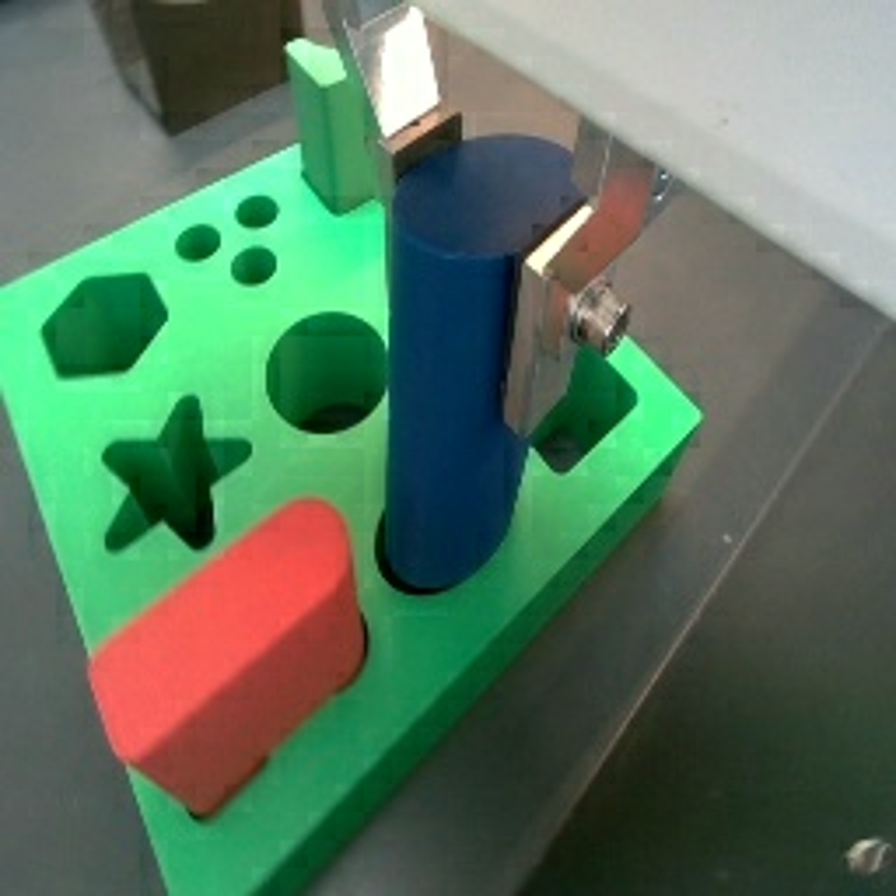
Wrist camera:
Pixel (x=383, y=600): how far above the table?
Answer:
1.9 in
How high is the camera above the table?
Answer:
8.8 in
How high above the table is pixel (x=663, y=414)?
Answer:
1.9 in
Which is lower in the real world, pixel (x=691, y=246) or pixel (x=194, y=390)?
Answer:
pixel (x=691, y=246)
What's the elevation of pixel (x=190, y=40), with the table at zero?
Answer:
1.7 in
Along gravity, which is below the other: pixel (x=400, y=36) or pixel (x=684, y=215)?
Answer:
pixel (x=684, y=215)
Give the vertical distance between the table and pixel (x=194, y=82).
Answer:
0.9 in
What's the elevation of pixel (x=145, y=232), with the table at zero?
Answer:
2.0 in
